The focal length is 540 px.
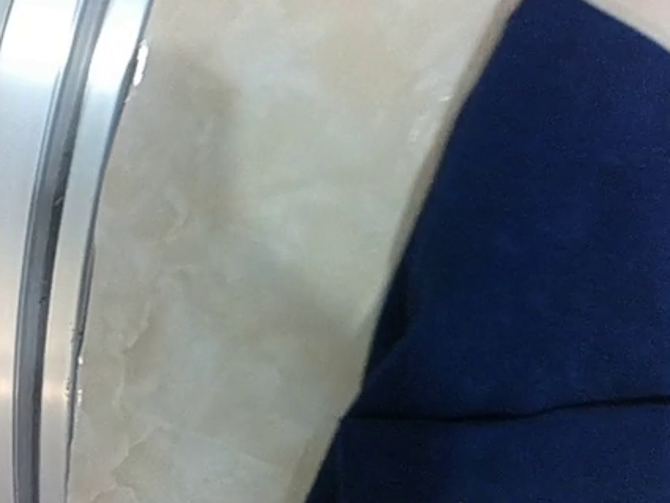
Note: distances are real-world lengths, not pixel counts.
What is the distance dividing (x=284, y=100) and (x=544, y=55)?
61mm

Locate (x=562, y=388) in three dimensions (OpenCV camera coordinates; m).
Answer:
(0.056, 0.034, 0.122)

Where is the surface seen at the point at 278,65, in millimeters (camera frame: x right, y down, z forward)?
(-13, -43, 119)

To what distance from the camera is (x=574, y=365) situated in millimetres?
122

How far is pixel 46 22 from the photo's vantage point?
115 mm

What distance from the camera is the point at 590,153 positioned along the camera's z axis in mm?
114

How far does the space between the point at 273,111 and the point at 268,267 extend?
3.7 cm

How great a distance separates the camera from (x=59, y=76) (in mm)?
118

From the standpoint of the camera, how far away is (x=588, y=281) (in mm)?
119

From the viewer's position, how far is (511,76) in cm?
11.5

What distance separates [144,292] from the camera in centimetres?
12.8

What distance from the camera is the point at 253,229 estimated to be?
0.13 metres

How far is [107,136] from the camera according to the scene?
0.12 m

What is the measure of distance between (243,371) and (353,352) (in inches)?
1.11

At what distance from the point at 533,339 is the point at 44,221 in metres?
0.12

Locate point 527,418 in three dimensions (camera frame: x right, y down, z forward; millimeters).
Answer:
(47, 41, 122)

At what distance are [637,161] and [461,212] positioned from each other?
0.05 m

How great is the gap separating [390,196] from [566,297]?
0.05 metres
